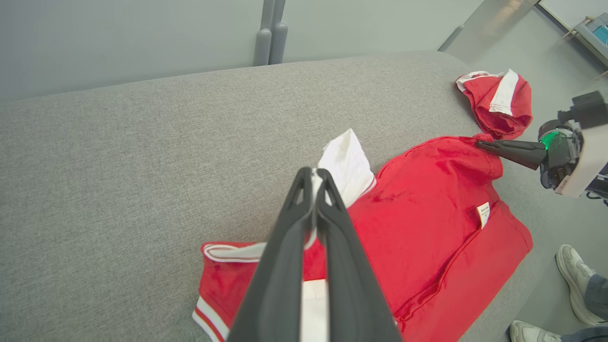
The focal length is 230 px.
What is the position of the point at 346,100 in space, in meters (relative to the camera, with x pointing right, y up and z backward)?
(0.067, 0.096, -0.352)

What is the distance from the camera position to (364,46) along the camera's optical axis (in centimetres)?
80.1

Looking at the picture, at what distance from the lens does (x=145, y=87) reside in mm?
277

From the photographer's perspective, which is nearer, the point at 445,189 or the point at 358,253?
the point at 358,253

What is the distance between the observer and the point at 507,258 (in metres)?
0.296

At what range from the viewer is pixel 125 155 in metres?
0.223

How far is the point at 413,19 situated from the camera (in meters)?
0.790

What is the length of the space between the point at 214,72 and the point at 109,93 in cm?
12.8

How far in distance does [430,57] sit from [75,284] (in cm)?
66.5

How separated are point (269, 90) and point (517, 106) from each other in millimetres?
438

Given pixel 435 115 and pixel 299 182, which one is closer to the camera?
pixel 299 182

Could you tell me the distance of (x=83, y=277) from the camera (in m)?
0.171

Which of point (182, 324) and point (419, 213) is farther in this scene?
point (419, 213)

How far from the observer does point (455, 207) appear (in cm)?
30.5

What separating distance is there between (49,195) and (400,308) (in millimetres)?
343

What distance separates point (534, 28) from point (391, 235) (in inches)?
126.19

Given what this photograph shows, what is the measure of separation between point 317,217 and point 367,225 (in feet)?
0.629

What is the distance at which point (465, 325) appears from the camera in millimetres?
245

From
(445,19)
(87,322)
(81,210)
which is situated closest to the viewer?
(87,322)

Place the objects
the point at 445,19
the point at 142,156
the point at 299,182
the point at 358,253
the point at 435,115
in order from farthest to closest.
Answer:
1. the point at 445,19
2. the point at 435,115
3. the point at 142,156
4. the point at 299,182
5. the point at 358,253

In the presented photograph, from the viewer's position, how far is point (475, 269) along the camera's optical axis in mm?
270

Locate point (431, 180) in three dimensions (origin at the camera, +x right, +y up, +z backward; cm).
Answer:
(17.6, -2.4, -31.5)

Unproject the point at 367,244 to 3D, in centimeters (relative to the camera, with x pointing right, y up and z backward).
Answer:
(6.9, -8.6, -24.4)
